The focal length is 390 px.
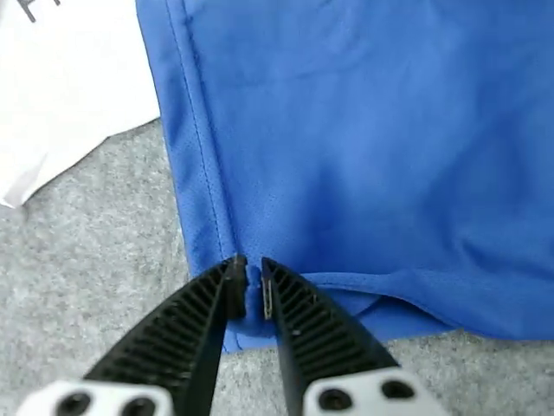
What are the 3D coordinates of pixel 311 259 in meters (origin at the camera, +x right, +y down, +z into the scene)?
(0.017, 0.022, 0.153)

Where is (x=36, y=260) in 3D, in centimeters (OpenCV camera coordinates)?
(-10.3, 2.5, 17.7)

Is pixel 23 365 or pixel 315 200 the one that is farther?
pixel 23 365

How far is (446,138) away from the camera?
0.488 feet

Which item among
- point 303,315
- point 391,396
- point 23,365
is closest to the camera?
point 391,396

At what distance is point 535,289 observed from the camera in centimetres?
14.4

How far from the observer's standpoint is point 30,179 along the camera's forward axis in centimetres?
17.1

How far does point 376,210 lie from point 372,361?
77 millimetres

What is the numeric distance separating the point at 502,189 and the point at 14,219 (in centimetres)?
20.3

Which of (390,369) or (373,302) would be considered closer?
(390,369)

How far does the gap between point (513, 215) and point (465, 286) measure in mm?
33

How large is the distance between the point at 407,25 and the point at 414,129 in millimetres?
42

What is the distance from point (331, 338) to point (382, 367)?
13 mm

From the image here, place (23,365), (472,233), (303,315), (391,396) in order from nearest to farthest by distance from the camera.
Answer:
(391,396), (303,315), (472,233), (23,365)

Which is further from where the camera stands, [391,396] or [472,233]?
[472,233]

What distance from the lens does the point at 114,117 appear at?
0.167 m

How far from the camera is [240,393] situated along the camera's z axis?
0.170 metres

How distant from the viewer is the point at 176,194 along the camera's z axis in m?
0.156

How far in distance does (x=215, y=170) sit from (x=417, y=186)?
7.8 cm

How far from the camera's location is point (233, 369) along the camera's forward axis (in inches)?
6.69

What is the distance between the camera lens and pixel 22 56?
0.168 m

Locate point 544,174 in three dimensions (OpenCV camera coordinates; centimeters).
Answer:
(10.3, -1.1, 14.6)

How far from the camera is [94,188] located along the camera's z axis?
0.564 feet
